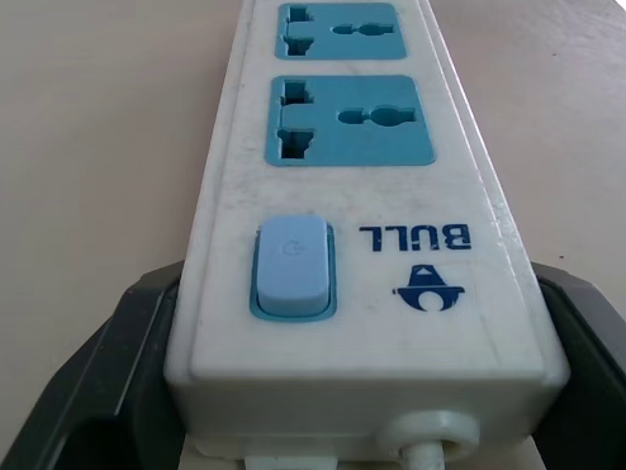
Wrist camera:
pixel <403, 246> depth: 8.1 centimetres.
pixel <241, 175> z distance from camera: 9.3 centimetres.
depth excess of pixel <591, 170> over pixel <302, 426>: 7.6 centimetres.
nearer the camera, pixel <169, 432> or pixel <548, 153>: Pixel <169, 432>.
d(pixel <548, 153>, pixel <169, 432>): 13.9 centimetres.
